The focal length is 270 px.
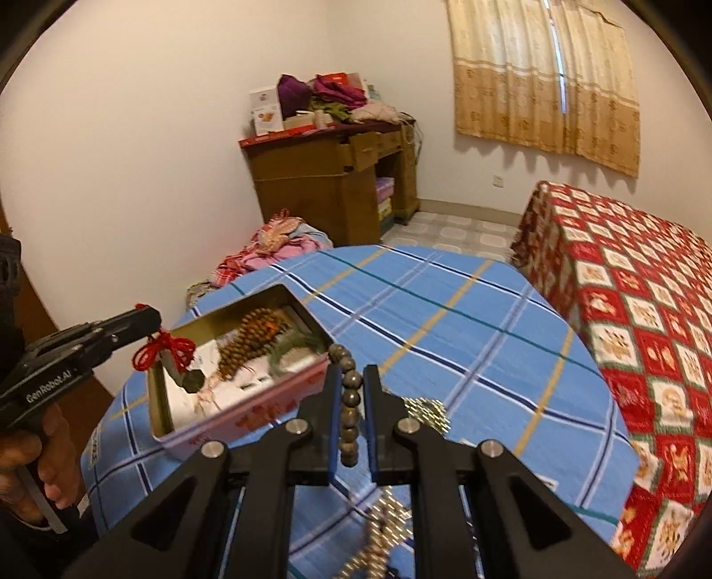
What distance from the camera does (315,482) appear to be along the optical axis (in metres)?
0.065

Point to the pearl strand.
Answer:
(378, 530)

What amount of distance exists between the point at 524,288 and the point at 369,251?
255 mm

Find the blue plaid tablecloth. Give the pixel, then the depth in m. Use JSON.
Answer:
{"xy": [445, 312], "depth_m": 0.317}

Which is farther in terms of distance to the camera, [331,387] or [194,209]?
[194,209]

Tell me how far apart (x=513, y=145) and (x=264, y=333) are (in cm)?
210.0

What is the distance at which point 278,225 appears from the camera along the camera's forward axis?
1222 mm

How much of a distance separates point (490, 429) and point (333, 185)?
1158 mm

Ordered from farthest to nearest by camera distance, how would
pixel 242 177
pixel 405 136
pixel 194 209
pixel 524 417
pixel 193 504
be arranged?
pixel 405 136 → pixel 242 177 → pixel 194 209 → pixel 524 417 → pixel 193 504

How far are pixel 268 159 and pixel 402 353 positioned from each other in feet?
4.255

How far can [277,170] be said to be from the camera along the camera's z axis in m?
1.225

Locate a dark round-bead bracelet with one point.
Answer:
(349, 401)

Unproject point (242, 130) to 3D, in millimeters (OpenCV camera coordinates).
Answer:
(-555, -916, 1156)

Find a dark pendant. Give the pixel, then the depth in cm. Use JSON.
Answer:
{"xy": [193, 381], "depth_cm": 17.9}

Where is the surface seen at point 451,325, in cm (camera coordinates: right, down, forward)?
(12.0, 2.5, 29.9)

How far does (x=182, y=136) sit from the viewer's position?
0.889 meters

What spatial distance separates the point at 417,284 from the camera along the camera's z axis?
14.43 inches

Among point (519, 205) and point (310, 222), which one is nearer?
point (310, 222)

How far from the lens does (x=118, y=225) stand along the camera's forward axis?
0.777 metres

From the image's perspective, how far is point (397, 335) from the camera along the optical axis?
30.3 centimetres

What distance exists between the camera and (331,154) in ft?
3.444
